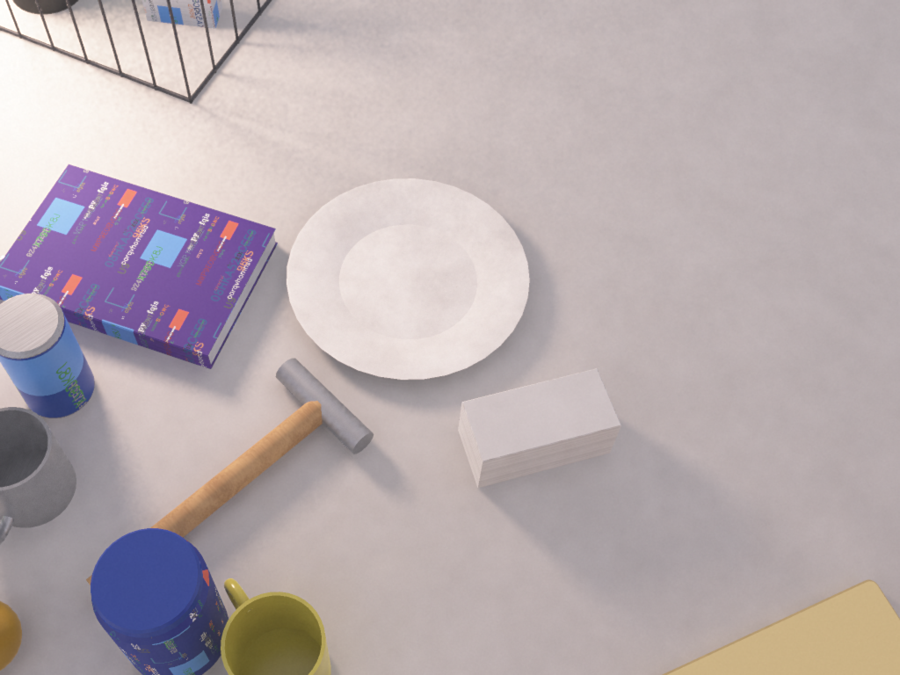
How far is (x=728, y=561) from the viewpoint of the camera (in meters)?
0.97

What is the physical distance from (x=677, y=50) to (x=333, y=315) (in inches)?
22.20

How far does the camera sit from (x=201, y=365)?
1045 mm

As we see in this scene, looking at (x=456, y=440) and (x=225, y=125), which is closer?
(x=456, y=440)

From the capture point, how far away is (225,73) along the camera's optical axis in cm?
124.8

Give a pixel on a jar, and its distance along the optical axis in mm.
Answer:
(159, 603), 779 mm

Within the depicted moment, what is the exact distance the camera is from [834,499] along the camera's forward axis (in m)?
1.01

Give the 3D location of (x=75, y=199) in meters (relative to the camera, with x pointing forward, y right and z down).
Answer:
(1.111, -0.390, -0.143)

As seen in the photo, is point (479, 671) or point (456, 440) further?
point (456, 440)

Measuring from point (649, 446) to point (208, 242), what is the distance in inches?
19.22

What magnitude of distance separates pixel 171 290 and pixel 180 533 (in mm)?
254

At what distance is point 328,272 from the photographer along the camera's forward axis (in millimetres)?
1103

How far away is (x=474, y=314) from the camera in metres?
1.09

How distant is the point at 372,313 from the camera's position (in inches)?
42.68

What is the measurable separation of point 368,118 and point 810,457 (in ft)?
1.99

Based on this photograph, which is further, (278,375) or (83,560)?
(278,375)

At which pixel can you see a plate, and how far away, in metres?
(408, 279), 1.108 metres

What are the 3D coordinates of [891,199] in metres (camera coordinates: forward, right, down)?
(1.202, 0.497, -0.156)

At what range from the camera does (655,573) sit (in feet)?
3.16
